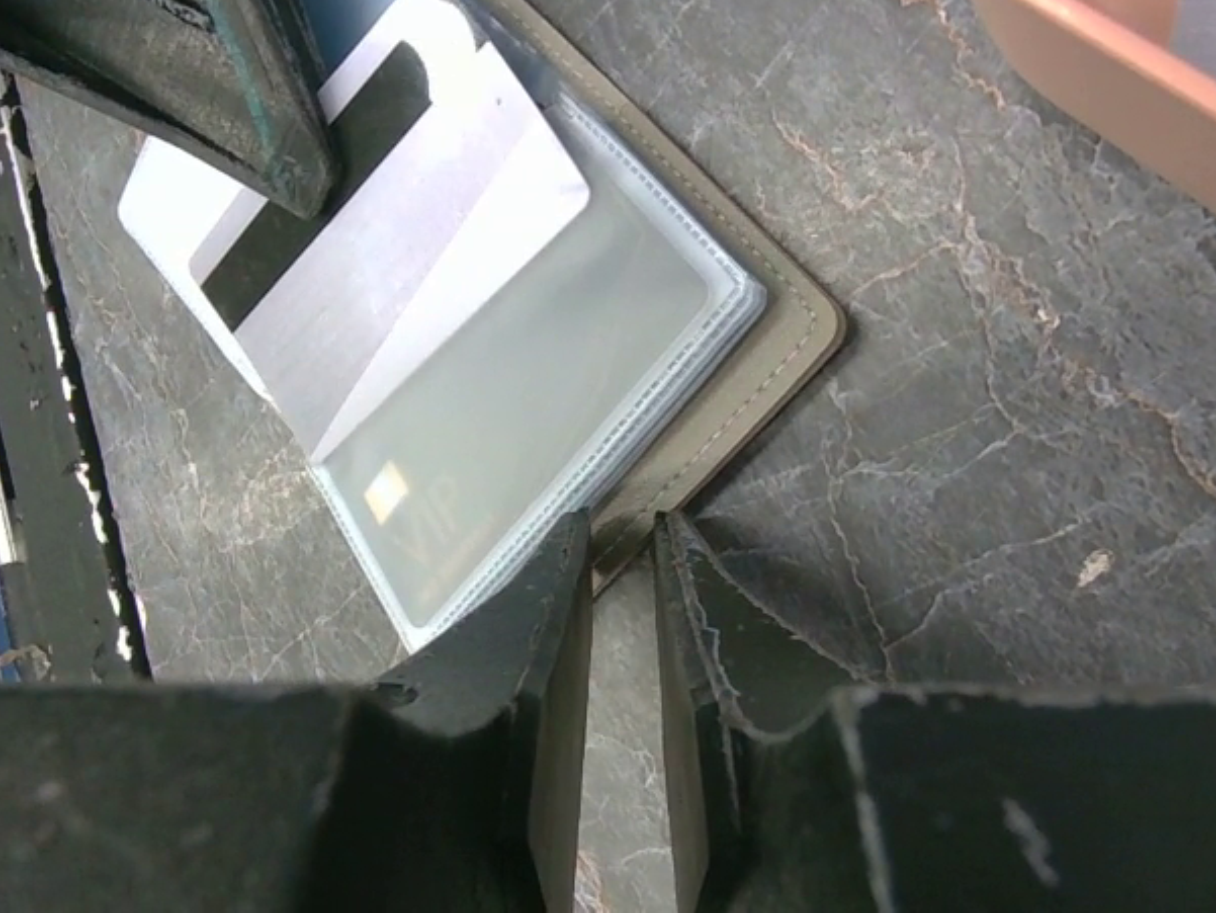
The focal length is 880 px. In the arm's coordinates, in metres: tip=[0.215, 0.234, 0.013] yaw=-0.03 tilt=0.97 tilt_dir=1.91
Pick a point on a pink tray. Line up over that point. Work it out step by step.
Pink tray: at (1079, 21)
Going straight down, the gripper lands at: (638, 524)
Offset right in the picture: about 0.070 m
Offset up in the picture: about 0.055 m
Picture right, in the arm's axes = (cos(yaw), sin(yaw)) = (cos(-0.03), sin(-0.03)) = (1.000, -0.030)
Picture up, in the arm's axes = (-sin(yaw), cos(yaw)) = (0.030, 1.000)
Move = offset right * picture right + offset up * picture up = 0.070 * (1.000, -0.030) + 0.055 * (0.030, 1.000) = (0.072, 0.053) m
Goal = tip + move = (0.215, 0.234) + (0.072, 0.053) = (0.287, 0.287) m
Length of the move = sqrt(0.072^2 + 0.053^2) = 0.089 m
Lined up before moving (within 0.02 m)? 0.089 >= 0.02, so no
